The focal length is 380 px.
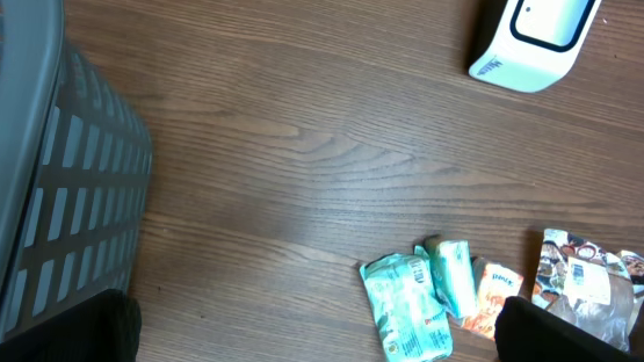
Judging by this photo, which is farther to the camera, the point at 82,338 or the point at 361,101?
the point at 361,101

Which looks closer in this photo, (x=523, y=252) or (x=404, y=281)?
(x=404, y=281)

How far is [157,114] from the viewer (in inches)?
15.33

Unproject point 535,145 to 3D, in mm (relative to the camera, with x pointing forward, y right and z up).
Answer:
(442, 249, 41)

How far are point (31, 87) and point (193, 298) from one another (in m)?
0.311

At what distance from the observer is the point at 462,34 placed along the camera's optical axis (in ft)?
1.425

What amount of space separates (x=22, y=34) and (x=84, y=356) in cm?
10.6

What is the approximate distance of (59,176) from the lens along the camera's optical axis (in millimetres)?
172

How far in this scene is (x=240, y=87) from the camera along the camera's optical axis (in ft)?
1.316

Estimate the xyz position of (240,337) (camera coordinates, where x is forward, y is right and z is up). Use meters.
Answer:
(0.393, -0.085, -0.164)

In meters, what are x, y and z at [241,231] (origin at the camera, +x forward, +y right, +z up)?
(0.397, -0.085, -0.053)

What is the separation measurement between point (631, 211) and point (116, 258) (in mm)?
559

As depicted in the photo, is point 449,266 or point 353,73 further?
point 353,73

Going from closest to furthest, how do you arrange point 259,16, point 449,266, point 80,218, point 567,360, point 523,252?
point 567,360 < point 80,218 < point 449,266 < point 259,16 < point 523,252

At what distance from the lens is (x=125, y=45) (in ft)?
1.271

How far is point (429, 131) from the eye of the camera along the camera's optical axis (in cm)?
42.6

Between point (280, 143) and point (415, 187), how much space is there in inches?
6.21

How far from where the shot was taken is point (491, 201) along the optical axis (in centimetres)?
43.3

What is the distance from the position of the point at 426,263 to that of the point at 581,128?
25.6 cm

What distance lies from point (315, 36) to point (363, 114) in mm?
101

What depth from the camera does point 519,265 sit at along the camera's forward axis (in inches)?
17.12

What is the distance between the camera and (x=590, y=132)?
17.75 inches

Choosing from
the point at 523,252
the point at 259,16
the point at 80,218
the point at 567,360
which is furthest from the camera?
the point at 523,252
